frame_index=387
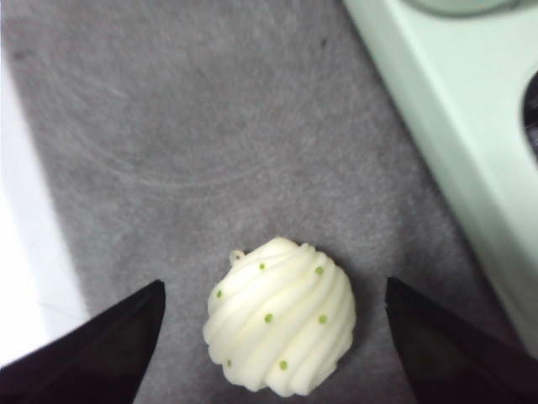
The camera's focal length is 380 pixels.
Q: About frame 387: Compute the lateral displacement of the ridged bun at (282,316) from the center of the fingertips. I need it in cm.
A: right 0.1
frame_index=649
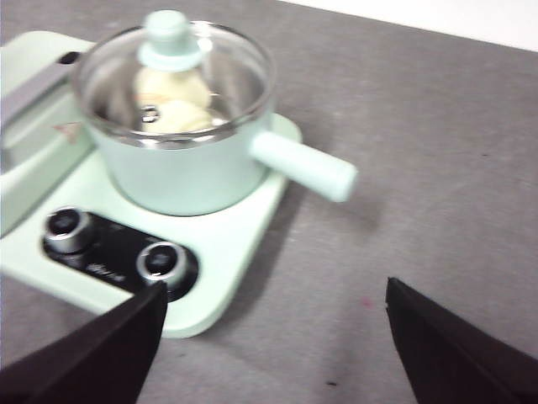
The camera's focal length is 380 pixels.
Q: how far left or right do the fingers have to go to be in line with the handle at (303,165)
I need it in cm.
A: right 2.0
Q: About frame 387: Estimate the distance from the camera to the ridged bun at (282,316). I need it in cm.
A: 12.7
